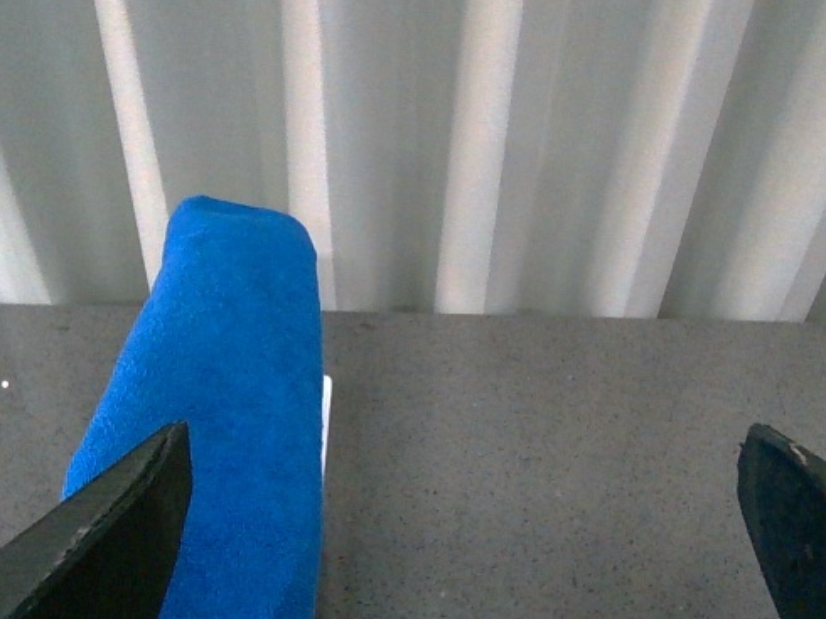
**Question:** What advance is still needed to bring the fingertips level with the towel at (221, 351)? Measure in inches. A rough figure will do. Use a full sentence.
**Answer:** The axial distance from the jaws to the towel at (221, 351) is 8 in.

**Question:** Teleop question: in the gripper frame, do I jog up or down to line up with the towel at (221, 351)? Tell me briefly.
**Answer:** The gripper should go down.

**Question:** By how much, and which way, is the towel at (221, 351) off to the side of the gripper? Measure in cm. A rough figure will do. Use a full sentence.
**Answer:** The sideways correction needed to align the end effector with the towel at (221, 351) is 10 cm to the left.

